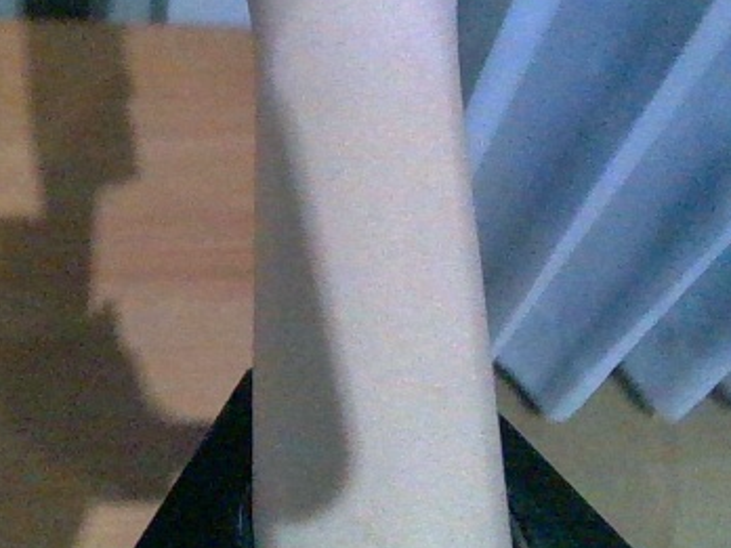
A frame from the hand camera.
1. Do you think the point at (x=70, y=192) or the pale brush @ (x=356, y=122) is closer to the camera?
The pale brush @ (x=356, y=122) is the nearer one.
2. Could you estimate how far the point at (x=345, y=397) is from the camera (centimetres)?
Estimated at 7.4 centimeters.
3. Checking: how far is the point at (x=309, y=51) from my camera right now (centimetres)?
Roughly 8.5 centimeters.
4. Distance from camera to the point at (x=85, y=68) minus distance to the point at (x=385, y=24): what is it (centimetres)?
Roughly 37.3 centimeters.
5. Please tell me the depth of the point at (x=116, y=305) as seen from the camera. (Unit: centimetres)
37.4 centimeters.
